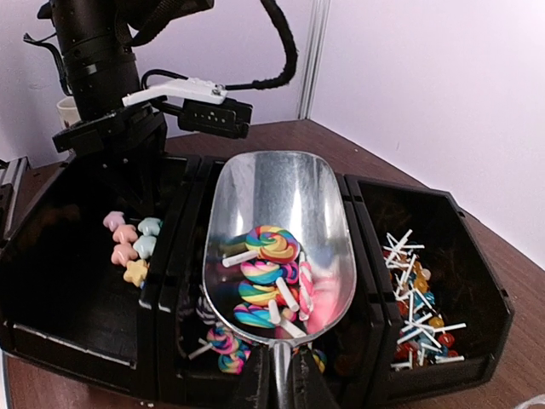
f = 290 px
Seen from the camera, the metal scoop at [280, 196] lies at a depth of fifteen centimetres.
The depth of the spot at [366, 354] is fourteen centimetres.
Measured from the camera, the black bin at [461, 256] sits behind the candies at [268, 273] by eleven centimetres.
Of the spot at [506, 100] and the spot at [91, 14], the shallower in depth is the spot at [91, 14].
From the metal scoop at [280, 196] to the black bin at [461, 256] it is nineteen centimetres.
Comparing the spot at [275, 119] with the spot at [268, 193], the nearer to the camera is the spot at [268, 193].
